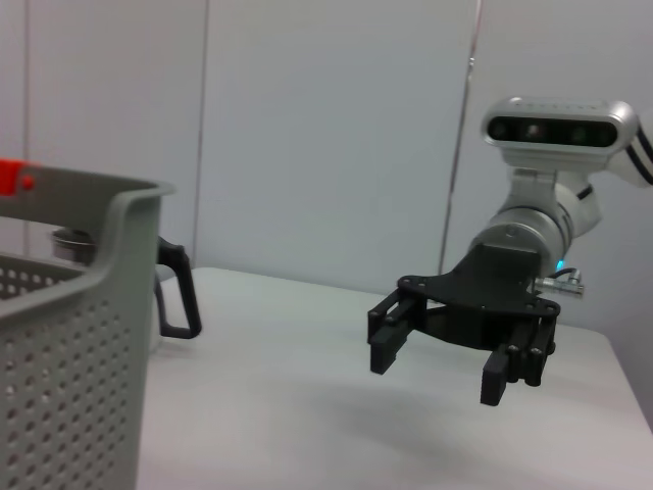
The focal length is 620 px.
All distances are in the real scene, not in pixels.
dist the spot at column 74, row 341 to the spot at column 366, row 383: 35 centimeters
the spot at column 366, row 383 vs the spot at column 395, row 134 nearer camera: the spot at column 366, row 383
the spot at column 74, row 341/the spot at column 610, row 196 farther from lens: the spot at column 610, row 196
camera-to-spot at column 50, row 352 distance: 27 centimeters
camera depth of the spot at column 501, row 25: 80 centimeters
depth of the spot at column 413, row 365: 63 centimeters
